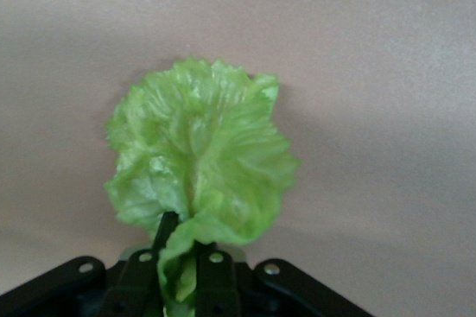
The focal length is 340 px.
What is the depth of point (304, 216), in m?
0.165
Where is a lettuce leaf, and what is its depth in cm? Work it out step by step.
Pixel: (202, 155)
Endpoints: (162, 70), (240, 245)
Span in pixels = √((240 - 162)² + (245 - 70)²) = 192 px
True span ≈ 8.2 cm
Distance from the camera = focal length × true span / span in pixels = 340 × 8.2 / 192 = 14.5 cm
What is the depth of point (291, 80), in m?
0.154
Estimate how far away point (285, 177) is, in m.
0.148
